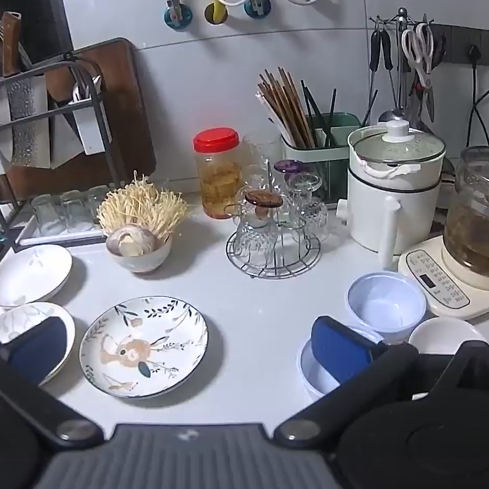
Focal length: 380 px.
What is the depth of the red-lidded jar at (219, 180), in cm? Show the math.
Actual size ≈ 18.6 cm
Opposite edges: (214, 128), (224, 218)
Size in pixels = √((224 - 214)² + (218 - 128)²) = 91 px
Distance from the camera = focal length · actual size / size in pixels = 380 · 18.6 / 91 = 77.7 cm
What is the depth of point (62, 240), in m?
0.794
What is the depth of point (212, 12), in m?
0.654
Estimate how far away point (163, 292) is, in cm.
62.7
